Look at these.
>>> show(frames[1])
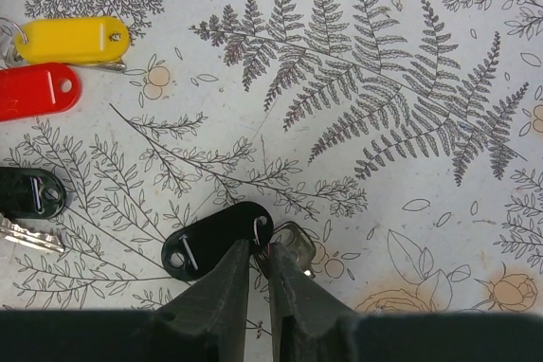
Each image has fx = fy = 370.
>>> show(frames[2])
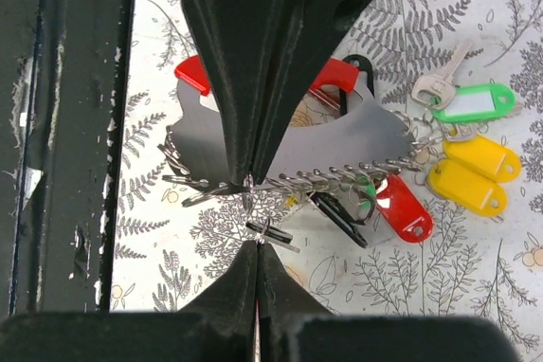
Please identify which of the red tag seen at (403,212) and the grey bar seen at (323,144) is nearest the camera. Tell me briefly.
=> The grey bar is nearer.
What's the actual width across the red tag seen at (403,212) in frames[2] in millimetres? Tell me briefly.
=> I'd estimate 23 mm.
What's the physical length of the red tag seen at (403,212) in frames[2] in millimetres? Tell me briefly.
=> It comes to about 42 mm.
